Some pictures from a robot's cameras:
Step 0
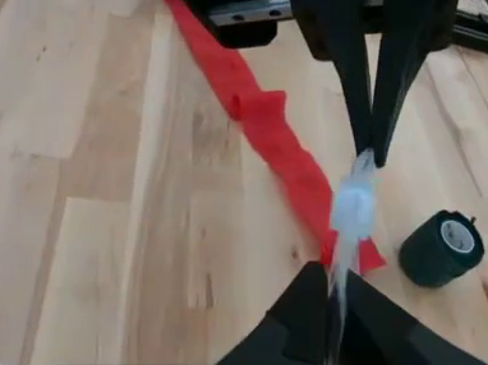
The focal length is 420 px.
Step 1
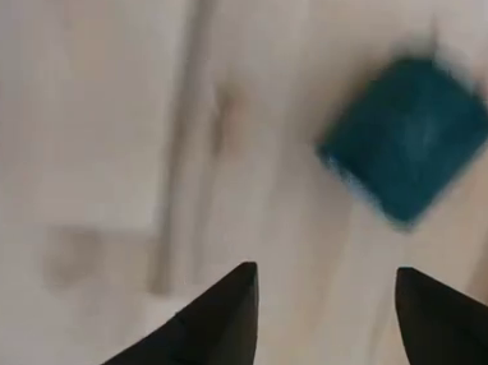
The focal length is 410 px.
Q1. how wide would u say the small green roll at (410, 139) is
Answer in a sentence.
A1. Width-wise, the small green roll at (410, 139) comes in at 0.055 metres.

